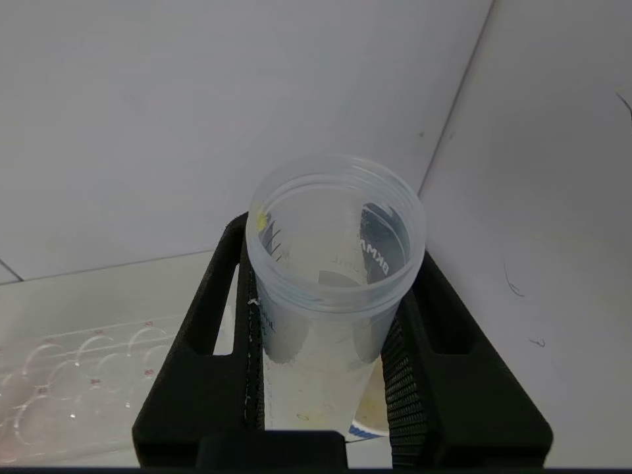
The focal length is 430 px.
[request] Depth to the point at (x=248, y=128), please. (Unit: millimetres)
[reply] around 307mm
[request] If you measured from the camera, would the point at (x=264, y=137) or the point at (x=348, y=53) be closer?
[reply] the point at (x=348, y=53)
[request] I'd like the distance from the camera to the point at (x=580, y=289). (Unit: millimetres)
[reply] around 247mm
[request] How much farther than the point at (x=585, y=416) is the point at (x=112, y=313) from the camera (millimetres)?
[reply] around 121mm
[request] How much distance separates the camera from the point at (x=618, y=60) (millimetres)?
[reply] around 201mm
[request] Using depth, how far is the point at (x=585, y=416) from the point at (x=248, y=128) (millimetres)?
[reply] around 279mm
